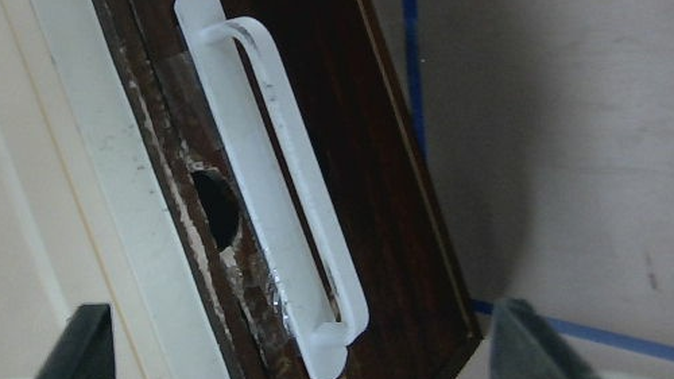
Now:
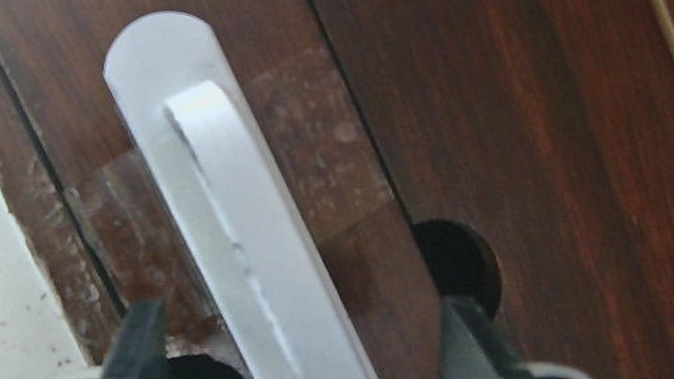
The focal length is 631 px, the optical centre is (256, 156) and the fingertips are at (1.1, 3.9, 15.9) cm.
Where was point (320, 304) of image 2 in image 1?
[299, 120]
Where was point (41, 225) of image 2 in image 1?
[143, 80]
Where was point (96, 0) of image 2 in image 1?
out of view
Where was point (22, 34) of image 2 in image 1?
out of view
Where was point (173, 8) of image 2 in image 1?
out of view
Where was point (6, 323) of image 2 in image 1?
[112, 137]
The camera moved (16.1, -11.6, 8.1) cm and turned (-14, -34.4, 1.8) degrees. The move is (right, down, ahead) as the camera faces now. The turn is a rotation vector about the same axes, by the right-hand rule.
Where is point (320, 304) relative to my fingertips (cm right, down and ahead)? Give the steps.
In image 1: (299, 120)
Lens distortion: small
With the camera's turn undone = (299, 120) rotated by (14, 34.4, -1.8) degrees = (768, -89)
Shift in x = 768 - 320 = 448 px
Pixels from centre = 768 - 256 = 512 px
Depth = (focal length · move right - pixels from centre · move ahead) / shift = (631 · 16.1 - 512 · 8.1) / 448 = (10159.1 - 4147.2) / 448 = 6011.9 / 448 = 13.4 cm
Right of the camera = (x - centre x) · depth / focal length = (320 - 256) · 13.4 / 631 = 1.4 cm
Down from the camera = (y - centre y) · depth / focal length = (304 - 156) · 13.4 / 631 = 3.1 cm
From the fingertips = (right, down, depth) - fingertips = (1.4, 3.1, 13.4) - (1.1, 3.9, 15.9) = (0.3, -0.8, -2.5) cm
Between the fingers? maybe
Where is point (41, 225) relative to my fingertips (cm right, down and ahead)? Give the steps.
In image 1: (143, 80)
Lens distortion: small
With the camera's turn undone = (143, 80) rotated by (14, 34.4, -1.8) degrees = (542, -105)
Shift in x = 542 - 41 = 501 px
Pixels from centre = 542 - 256 = 286 px
Depth = (focal length · move right - pixels from centre · move ahead) / shift = (631 · 16.1 - 286 · 8.1) / 501 = (10159.1 - 2316.6) / 501 = 7842.5 / 501 = 15.7 cm
Right of the camera = (x - centre x) · depth / focal length = (41 - 256) · 15.7 / 631 = -5.3 cm
Down from the camera = (y - centre y) · depth / focal length = (225 - 156) · 15.7 / 631 = 1.7 cm
From the fingertips = (right, down, depth) - fingertips = (-5.3, 1.7, 15.7) - (1.1, 3.9, 15.9) = (-6.4, -2.2, -0.2) cm
Between the fingers? no
